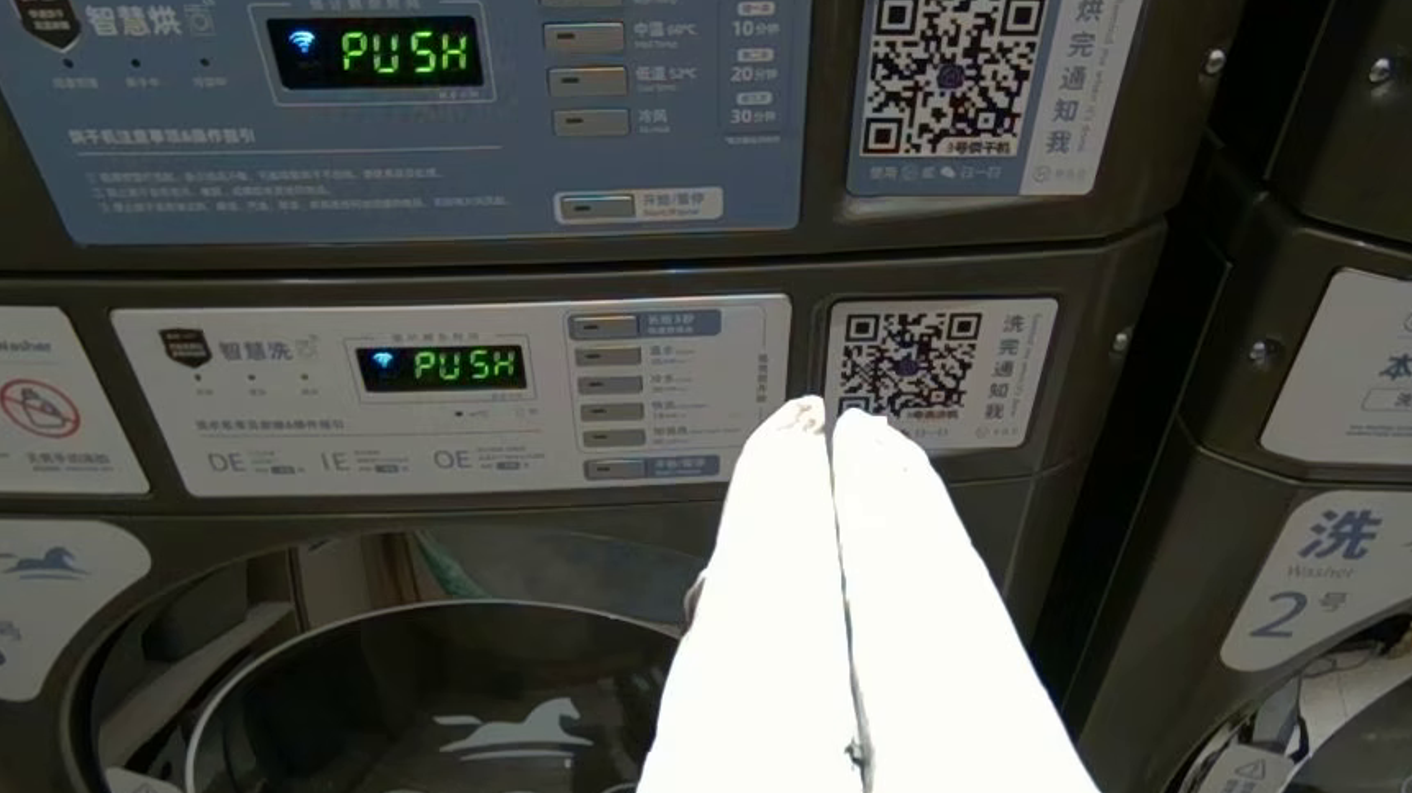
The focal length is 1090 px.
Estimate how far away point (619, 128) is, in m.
0.40
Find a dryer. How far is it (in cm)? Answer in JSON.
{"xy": [302, 246], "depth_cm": 42.4}
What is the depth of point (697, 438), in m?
0.51
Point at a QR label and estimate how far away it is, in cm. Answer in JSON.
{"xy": [958, 38], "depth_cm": 39.1}
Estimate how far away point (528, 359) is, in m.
0.47
